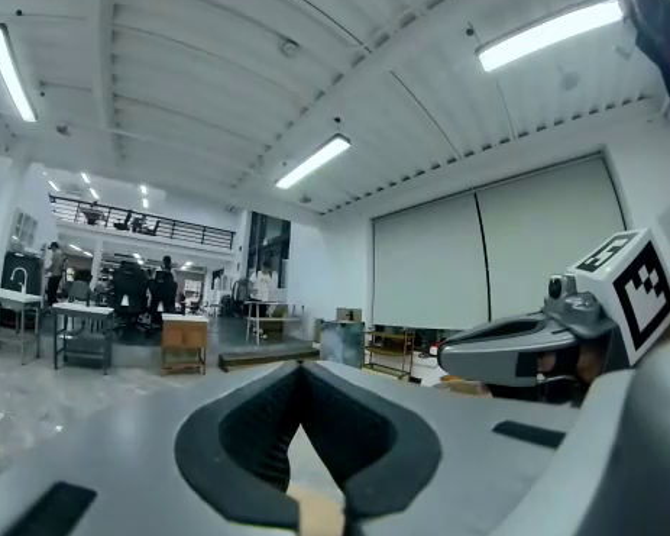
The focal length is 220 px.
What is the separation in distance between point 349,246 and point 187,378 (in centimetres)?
332.7

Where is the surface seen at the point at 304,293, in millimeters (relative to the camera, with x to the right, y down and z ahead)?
(-665, 567, 4786)

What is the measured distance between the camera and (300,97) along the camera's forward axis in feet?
5.52

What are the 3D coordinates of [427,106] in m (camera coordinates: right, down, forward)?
(0.965, -1.553, 1.801)

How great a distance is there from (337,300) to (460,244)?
2.28 m

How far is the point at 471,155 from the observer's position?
8.357 feet

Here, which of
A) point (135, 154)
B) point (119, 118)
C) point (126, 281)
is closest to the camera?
point (119, 118)

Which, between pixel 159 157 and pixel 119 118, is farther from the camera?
pixel 159 157

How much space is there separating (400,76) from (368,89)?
0.30 m

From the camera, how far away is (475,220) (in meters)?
2.78

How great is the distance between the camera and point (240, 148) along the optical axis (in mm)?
2337

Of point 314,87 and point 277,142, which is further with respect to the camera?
point 277,142

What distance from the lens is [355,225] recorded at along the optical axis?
400.3cm

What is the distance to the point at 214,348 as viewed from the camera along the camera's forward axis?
10.378ft

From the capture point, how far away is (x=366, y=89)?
1508 millimetres

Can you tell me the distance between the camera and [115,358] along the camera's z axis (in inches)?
75.60

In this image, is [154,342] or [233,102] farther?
[154,342]

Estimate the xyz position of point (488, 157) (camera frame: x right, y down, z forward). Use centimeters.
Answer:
(203.3, -138.0, 241.4)

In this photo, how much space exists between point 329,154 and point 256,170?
1.31m

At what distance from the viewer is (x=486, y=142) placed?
2255 millimetres

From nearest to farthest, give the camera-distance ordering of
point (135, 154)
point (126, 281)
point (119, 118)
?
point (119, 118) → point (135, 154) → point (126, 281)

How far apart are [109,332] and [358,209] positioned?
436.9cm

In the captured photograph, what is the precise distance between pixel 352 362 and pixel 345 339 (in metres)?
0.39
